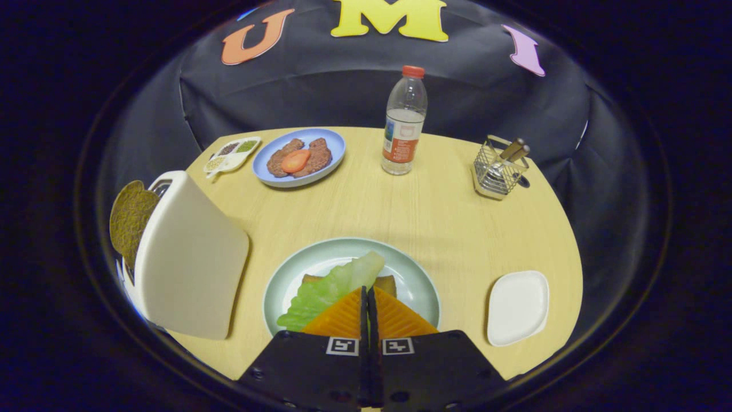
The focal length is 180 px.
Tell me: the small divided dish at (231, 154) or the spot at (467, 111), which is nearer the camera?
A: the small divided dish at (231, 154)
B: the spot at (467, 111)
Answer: A: the small divided dish at (231, 154)
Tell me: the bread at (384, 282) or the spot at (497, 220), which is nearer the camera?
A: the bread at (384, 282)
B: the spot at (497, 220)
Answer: A: the bread at (384, 282)
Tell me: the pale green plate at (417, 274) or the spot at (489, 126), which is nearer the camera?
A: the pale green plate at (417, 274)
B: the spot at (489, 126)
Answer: A: the pale green plate at (417, 274)
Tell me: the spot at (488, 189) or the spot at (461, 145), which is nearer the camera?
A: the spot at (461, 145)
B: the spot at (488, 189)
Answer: B: the spot at (488, 189)
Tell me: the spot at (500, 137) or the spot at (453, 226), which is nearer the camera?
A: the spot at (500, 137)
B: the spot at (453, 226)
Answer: B: the spot at (453, 226)
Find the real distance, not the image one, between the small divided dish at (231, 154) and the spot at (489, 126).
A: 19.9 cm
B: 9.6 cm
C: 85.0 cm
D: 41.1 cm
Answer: C: 85.0 cm
